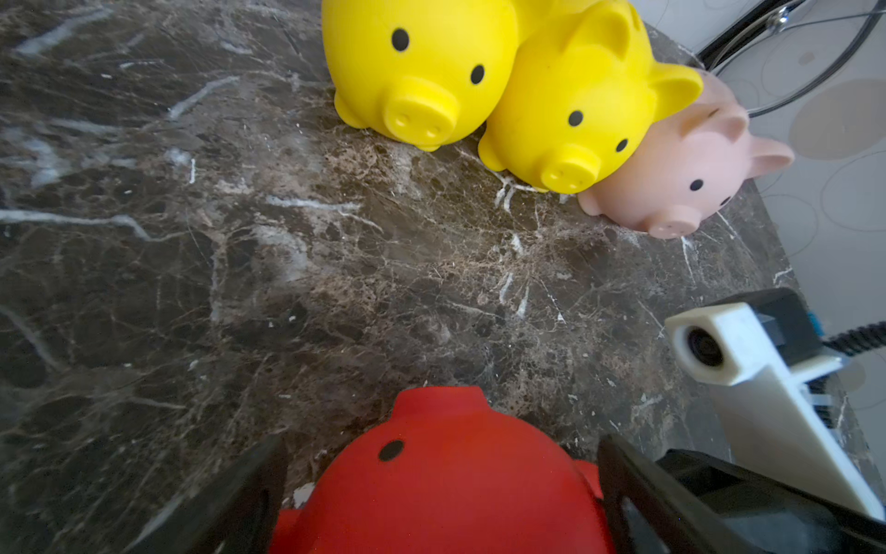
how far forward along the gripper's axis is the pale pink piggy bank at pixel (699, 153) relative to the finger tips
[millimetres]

146 millimetres forward.

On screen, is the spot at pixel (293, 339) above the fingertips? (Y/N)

Y.

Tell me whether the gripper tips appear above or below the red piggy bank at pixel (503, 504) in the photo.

In the photo, the gripper tips are above the red piggy bank at pixel (503, 504).

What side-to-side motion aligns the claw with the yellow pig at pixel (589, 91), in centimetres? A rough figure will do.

Around 8 centimetres right.

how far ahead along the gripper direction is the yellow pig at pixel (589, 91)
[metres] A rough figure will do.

The yellow pig at pixel (589, 91) is 0.12 metres ahead.

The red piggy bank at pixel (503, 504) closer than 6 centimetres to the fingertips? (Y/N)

Y

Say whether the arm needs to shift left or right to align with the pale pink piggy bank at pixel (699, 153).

I'd say right.

